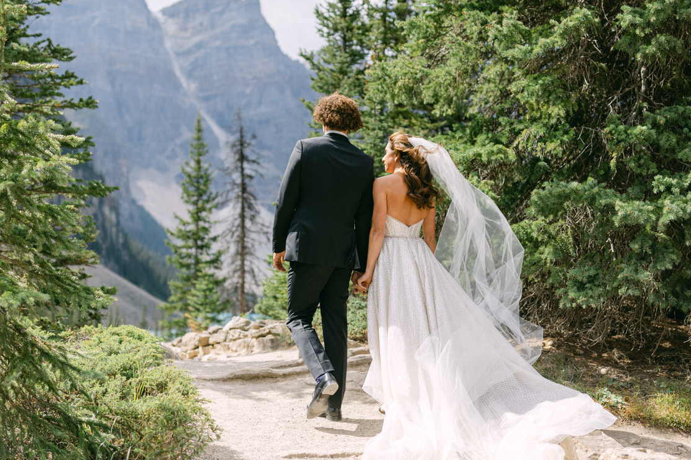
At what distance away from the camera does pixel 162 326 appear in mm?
28872

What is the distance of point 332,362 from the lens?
14.0 ft

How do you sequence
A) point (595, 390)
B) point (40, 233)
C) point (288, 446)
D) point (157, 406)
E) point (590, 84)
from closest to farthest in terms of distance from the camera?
point (40, 233) < point (157, 406) < point (288, 446) < point (595, 390) < point (590, 84)

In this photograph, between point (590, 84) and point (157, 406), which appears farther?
point (590, 84)

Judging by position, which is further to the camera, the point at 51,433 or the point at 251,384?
the point at 251,384

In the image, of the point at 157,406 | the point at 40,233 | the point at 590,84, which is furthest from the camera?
the point at 590,84

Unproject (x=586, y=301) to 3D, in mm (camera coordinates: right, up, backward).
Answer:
(2368, -702, -4993)

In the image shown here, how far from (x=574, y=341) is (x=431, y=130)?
4.40 m

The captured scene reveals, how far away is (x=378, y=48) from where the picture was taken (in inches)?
493

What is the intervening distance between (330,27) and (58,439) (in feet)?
47.4

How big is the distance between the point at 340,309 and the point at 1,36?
2879 millimetres

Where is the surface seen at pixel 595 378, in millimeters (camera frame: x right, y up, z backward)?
(2686, -1600, -5425)

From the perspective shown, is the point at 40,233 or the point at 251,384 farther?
the point at 251,384

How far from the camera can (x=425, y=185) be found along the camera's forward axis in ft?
14.0

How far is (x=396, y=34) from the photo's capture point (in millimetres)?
12262

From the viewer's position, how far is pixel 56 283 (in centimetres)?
268

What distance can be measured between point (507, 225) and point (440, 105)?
2647 millimetres

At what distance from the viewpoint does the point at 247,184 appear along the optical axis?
21124 mm

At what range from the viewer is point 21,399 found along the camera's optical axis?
2748 mm

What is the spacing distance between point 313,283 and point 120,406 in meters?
1.66

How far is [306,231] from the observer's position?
4115mm

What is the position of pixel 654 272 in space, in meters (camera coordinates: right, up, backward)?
(2.96, -0.41, -4.86)

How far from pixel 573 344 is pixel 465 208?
3.21 metres
